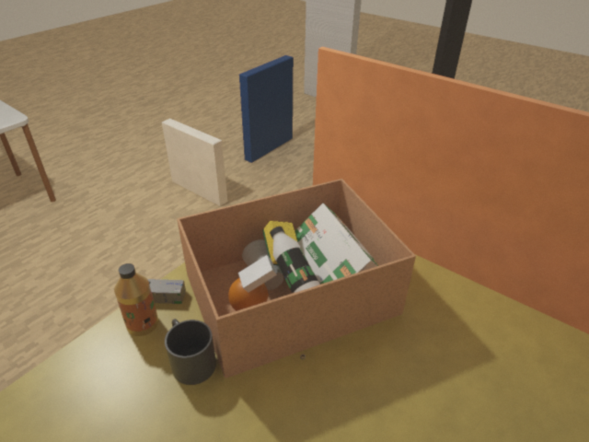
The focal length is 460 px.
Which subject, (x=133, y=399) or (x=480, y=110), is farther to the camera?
(x=480, y=110)

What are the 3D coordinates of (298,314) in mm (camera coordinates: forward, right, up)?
(852, 8, -172)

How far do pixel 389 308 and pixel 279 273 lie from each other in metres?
0.247

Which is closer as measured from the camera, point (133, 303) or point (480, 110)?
point (133, 303)

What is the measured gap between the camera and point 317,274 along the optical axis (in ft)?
3.213

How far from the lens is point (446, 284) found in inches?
42.30

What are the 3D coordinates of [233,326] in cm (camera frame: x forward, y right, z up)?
(79.6, -10.5, -18.2)

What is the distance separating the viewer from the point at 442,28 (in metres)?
1.881

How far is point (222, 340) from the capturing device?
31.70 inches

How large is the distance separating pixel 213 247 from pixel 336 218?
0.955ft

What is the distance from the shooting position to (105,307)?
1.821 metres

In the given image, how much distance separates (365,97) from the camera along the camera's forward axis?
122.5 cm

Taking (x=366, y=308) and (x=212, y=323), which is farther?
(x=366, y=308)

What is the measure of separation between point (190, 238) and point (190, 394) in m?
0.333

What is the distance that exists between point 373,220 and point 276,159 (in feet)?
5.828

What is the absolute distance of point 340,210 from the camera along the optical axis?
115.7cm

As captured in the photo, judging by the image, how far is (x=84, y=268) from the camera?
78.38 inches
